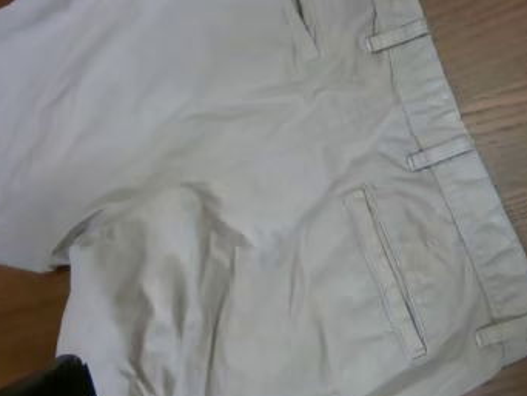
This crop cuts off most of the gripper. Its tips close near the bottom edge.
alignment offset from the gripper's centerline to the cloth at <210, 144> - Left 4 inches, then down 3 inches
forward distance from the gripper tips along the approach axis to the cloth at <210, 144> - 15 inches
